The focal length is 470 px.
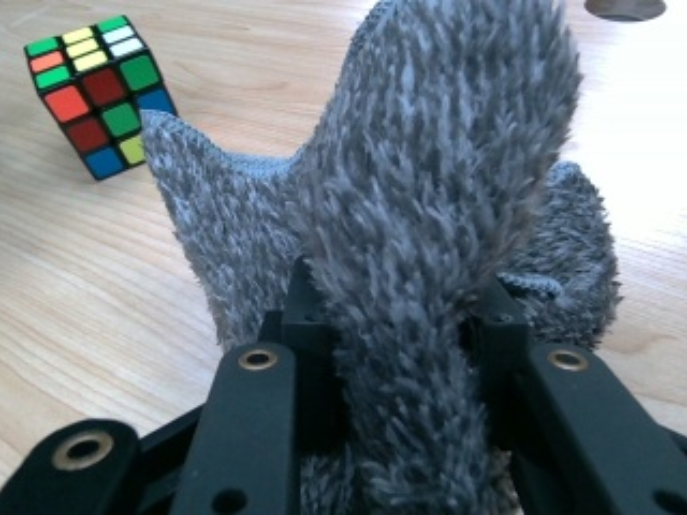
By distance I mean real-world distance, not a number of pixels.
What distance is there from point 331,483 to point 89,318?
16.1 centimetres

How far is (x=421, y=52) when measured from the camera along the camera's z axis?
0.069m

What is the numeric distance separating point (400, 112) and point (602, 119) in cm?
22.1

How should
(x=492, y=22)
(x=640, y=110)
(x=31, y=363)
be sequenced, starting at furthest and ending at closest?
(x=640, y=110) > (x=31, y=363) > (x=492, y=22)

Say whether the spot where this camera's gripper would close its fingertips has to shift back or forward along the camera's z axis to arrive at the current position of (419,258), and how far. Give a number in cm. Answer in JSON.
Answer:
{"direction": "back", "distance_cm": 4.1}

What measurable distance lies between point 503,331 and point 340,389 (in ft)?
0.092

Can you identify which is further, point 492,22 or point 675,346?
point 675,346

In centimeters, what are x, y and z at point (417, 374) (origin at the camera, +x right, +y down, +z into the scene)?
(1.1, 1.8, 7.1)

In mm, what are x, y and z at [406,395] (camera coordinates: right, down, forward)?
(10, 21, 71)

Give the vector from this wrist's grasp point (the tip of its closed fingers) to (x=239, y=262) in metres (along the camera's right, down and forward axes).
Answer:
(-0.037, -0.005, 0.010)

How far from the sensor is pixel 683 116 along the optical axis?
237mm

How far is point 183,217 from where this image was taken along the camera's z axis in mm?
137

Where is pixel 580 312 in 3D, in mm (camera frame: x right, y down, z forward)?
(56, 13, 109)

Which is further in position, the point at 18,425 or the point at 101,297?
the point at 101,297

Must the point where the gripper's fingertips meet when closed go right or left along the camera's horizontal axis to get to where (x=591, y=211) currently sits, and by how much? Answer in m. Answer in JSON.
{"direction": "right", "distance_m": 0.059}

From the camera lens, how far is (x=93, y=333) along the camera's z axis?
0.194 meters

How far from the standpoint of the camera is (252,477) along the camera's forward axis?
50 mm

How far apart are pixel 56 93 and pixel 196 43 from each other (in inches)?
6.37

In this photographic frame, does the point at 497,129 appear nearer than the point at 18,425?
Yes

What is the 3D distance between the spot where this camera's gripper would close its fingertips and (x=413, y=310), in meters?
0.042

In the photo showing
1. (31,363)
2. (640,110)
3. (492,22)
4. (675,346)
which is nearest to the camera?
(492,22)

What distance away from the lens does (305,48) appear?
1.079 feet

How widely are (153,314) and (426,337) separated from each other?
0.157 meters

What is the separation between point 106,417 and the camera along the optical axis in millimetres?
170

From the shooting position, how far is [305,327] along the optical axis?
7.6 centimetres

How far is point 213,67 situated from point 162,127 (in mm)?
199

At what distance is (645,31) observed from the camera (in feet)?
0.964
